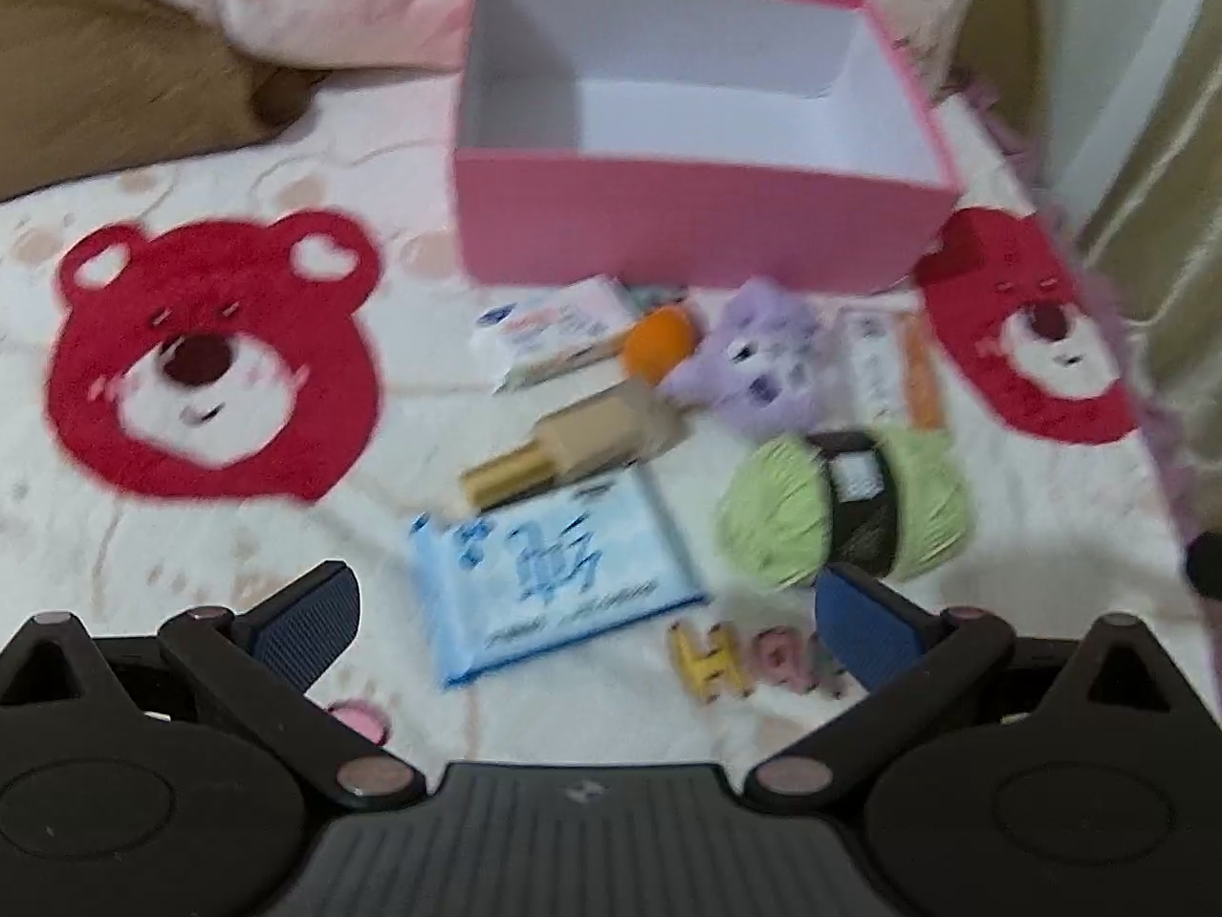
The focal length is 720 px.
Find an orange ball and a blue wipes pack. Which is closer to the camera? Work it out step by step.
Orange ball: pixel (658, 344), depth ≈ 38.8 cm
Blue wipes pack: pixel (555, 578), depth ≈ 34.3 cm
Depths: 34.3 < 38.8
Answer: blue wipes pack
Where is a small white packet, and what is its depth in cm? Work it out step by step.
Location: (555, 329)
Edges: (477, 357), (632, 304)
Apparent size = √((632 - 477)² + (357 - 304)²) = 164 px
True size ≈ 9.5 cm
Depth = focal length × true size / apparent size = 720 × 9.5 / 164 = 41.7 cm
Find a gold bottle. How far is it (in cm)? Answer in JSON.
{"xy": [573, 440], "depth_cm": 36.5}
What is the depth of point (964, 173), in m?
0.521
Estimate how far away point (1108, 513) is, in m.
0.391
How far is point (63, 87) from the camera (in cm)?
36.8
